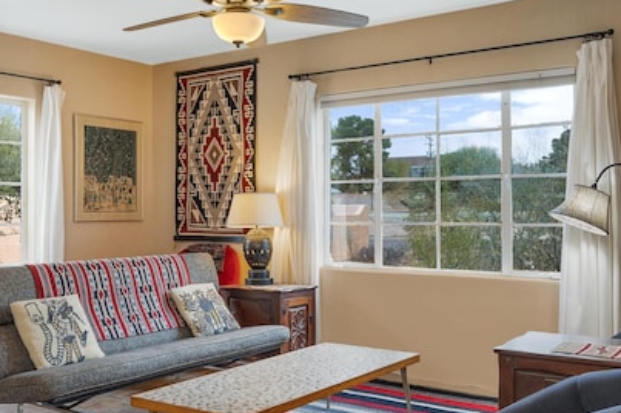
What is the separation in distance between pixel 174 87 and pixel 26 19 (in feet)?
5.11

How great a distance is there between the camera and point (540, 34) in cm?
437

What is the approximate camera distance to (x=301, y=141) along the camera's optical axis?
17.5ft

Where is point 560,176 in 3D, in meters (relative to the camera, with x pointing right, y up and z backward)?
(1.60, 0.19, -4.33)

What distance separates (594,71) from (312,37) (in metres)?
2.23

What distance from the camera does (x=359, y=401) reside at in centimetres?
431

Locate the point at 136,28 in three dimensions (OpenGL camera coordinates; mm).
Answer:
(-948, 968, -3792)

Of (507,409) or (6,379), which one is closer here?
(507,409)

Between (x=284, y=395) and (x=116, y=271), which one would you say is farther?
(x=116, y=271)

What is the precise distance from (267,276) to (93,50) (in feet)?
8.11

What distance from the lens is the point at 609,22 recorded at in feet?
13.5

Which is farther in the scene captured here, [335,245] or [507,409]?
[335,245]

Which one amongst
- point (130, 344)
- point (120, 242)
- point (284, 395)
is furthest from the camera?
point (120, 242)

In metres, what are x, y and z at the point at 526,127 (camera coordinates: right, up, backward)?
(1.43, 0.52, -4.49)

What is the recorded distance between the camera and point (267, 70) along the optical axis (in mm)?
5687

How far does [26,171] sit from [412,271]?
10.4 ft

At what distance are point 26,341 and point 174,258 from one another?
4.68 ft

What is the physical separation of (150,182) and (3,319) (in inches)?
112

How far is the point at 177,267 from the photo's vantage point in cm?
484

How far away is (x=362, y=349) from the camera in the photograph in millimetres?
4040

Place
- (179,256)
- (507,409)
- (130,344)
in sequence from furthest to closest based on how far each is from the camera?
(179,256) > (130,344) > (507,409)

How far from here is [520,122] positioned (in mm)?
4524

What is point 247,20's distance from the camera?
3483 millimetres
